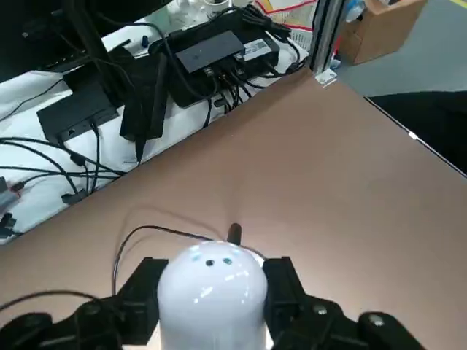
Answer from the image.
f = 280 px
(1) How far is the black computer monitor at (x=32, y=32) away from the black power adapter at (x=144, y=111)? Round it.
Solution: ~0.25 m
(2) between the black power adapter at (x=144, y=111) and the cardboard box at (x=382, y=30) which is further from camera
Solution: The cardboard box.
